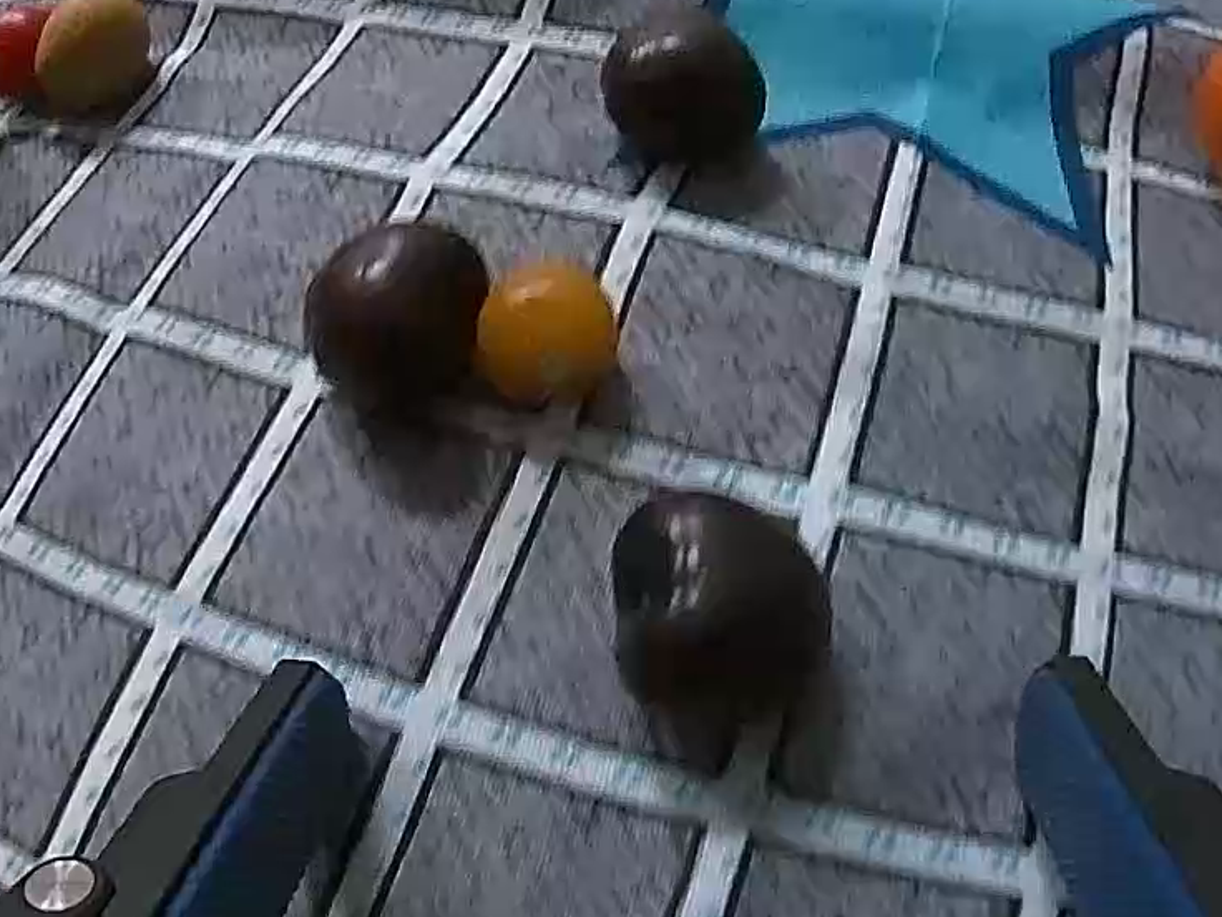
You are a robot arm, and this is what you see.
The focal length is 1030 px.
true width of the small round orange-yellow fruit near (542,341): 0.8 inches
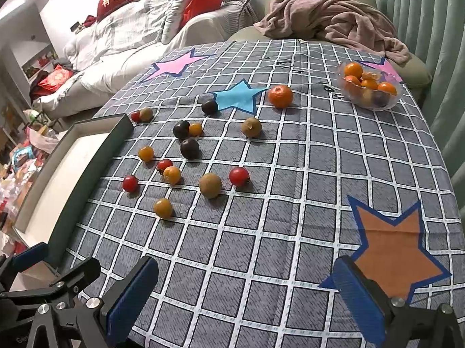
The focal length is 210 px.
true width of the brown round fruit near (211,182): 1.0 inches
